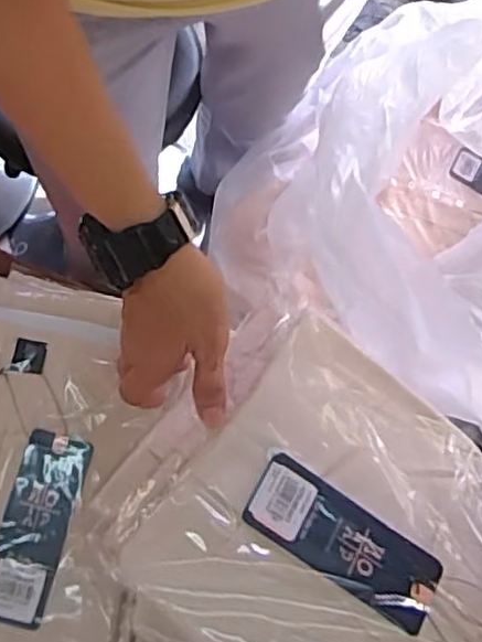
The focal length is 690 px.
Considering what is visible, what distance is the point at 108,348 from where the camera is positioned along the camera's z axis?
0.53 metres

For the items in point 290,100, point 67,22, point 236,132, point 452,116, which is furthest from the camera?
point 236,132

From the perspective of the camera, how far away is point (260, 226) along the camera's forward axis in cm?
82.3

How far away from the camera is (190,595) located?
433 millimetres

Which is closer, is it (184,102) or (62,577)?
(62,577)

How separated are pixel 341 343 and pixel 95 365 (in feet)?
0.59

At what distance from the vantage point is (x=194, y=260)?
15.82 inches

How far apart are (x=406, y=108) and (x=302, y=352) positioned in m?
0.21

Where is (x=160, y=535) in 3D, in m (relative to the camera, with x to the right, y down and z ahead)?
(-0.050, 0.125, 0.438)

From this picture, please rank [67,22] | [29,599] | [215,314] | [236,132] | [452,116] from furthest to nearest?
[236,132], [452,116], [29,599], [215,314], [67,22]

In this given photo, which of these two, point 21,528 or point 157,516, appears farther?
point 21,528

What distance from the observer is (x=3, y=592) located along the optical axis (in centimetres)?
48.3

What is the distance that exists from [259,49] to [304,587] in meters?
0.47

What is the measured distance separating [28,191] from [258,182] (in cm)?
57.1

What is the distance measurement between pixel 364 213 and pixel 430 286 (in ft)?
0.23

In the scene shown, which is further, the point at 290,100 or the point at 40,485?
the point at 290,100

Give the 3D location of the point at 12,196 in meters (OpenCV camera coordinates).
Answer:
(-0.429, -0.233, 1.248)

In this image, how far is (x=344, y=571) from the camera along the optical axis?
445 mm

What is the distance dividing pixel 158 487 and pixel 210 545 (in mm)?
68

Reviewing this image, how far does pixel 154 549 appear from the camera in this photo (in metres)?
0.43

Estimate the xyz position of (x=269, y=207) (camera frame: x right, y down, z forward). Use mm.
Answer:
(34, -137, 820)

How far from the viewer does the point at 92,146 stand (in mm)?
373

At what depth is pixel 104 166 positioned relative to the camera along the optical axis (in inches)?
14.83
